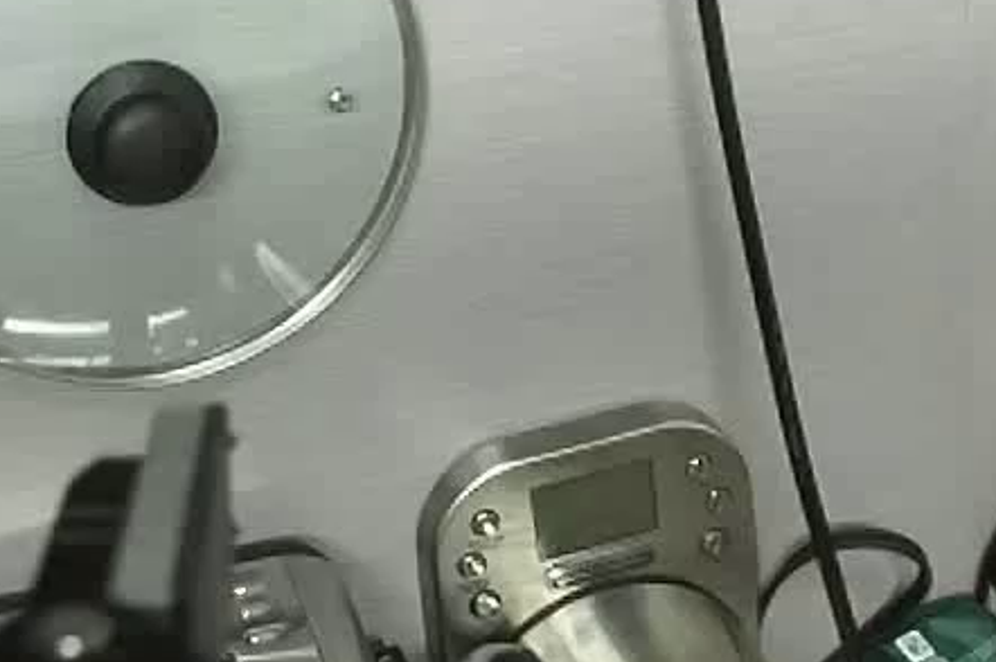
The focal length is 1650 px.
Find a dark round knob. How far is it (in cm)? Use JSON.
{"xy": [145, 120], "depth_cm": 64.1}
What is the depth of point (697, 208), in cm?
75.9
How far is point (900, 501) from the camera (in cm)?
85.4
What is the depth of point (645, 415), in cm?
77.8
